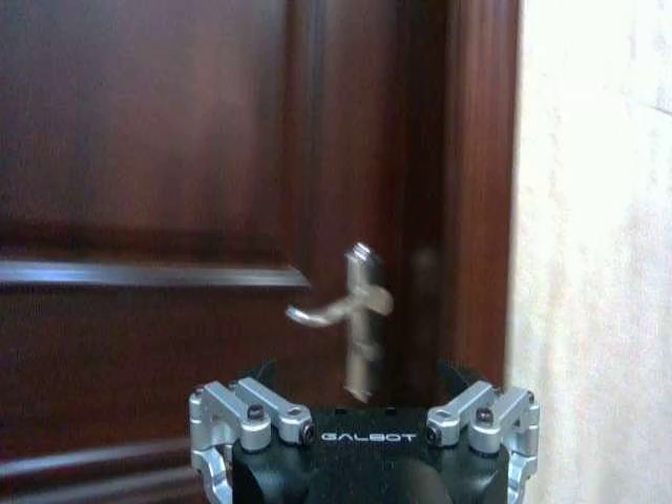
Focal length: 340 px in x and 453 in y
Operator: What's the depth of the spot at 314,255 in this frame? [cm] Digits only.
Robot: 41.3
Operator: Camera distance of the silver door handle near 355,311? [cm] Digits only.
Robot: 41.8
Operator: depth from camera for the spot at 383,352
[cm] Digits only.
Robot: 43.5
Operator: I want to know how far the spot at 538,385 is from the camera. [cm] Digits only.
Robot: 40.9
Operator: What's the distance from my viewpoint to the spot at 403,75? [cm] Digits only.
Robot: 44.5
